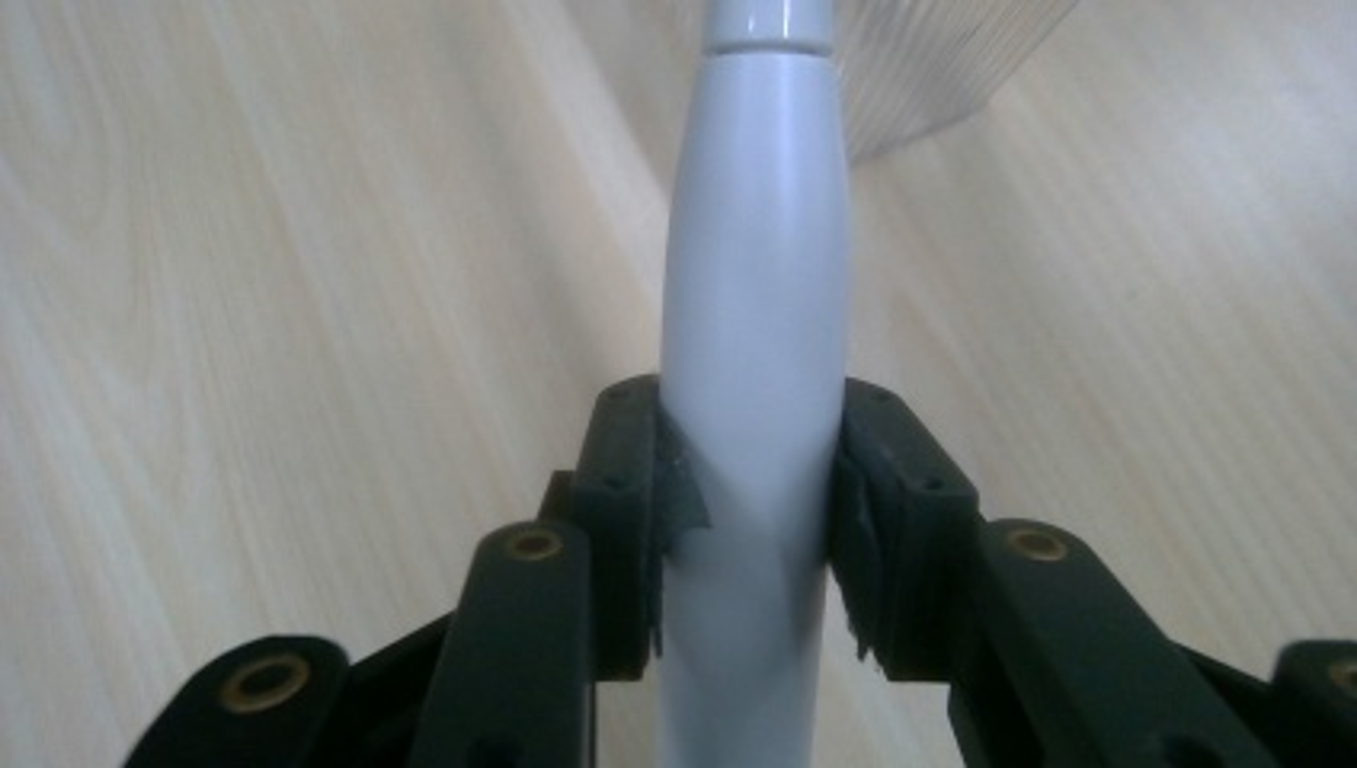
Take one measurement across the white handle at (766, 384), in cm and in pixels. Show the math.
Real size ≈ 2.4 cm
Edge pixels: (660, 380), (843, 388)
Size in pixels = sqrt((843 - 660)^2 + (388 - 380)^2) = 183 px
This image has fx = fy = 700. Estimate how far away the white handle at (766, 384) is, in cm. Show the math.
Distance = focal length * real size / size in pixels = 700 * 2.4 / 183 = 9.2 cm
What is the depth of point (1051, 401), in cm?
19.6
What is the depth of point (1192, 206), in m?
0.213
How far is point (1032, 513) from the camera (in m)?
0.189
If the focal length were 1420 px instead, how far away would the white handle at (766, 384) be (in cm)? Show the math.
Distance = focal length * real size / size in pixels = 1420 * 2.4 / 183 = 18.6 cm
